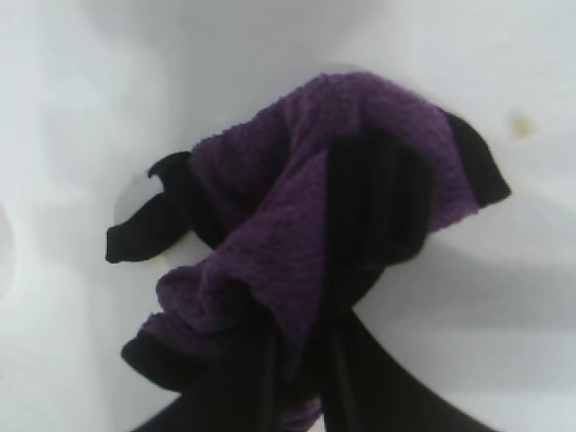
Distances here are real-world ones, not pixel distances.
How far apart, point to point, are the point at [491, 49] and the point at [139, 295]? Reply in plain English.
Answer: Estimated: 131 mm.
Distance of the point at [223, 274] from the lens? Reply in plain English.
Answer: Somewhere near 103 mm.
Which lies at a shorter distance from the camera: the point at [475, 103] or the point at [100, 118]? Reply in plain English.
Answer: Going with the point at [475, 103].
what is distance of the point at [139, 295] to the camera
Reply in plain English.
Answer: I'd say 159 mm.
Is the point at [491, 49] more in the foreground than the point at [162, 213]?
Answer: yes
